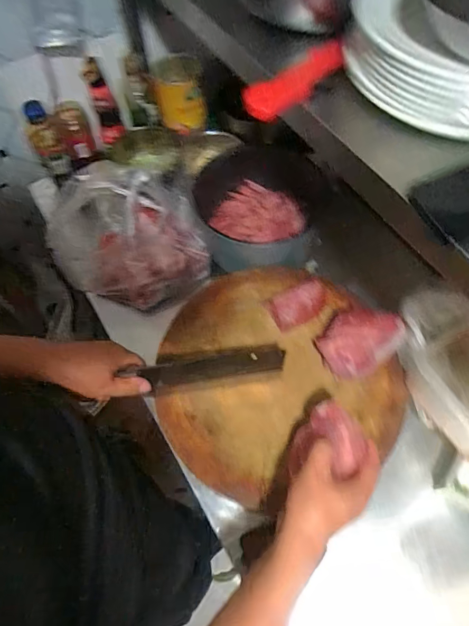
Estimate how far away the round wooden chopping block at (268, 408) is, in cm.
62.4
